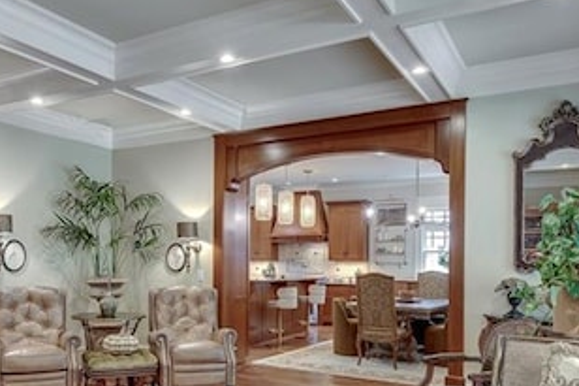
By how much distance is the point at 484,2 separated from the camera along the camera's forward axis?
3.51 m

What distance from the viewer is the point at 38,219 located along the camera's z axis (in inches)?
234

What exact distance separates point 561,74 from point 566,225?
2.00 m

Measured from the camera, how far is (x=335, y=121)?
611 centimetres

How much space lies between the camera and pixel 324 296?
10262 millimetres

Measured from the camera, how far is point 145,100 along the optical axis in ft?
17.3

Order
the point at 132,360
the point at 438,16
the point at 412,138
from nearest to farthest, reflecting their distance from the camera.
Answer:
the point at 438,16 < the point at 132,360 < the point at 412,138

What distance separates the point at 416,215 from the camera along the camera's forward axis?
10710 mm

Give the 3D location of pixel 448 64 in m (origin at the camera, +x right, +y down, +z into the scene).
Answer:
(1.27, -1.01, 4.96)

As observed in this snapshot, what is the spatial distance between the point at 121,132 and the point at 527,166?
15.0 feet

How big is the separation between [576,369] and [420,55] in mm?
2583

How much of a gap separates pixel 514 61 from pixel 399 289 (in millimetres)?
5702

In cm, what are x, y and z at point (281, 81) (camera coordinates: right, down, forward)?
(-11, -103, 555)

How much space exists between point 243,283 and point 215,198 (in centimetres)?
109

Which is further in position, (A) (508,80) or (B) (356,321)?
(B) (356,321)

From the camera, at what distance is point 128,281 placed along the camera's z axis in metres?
6.79

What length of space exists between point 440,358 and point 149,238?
415cm

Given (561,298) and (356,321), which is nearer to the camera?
(561,298)

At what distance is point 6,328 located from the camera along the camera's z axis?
4722 millimetres

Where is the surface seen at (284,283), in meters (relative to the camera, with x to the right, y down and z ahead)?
(-0.10, 1.45, 8.85)

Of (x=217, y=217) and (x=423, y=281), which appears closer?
(x=217, y=217)

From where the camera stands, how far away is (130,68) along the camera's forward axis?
4.52 meters

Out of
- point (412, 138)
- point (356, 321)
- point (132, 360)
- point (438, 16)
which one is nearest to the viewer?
point (438, 16)
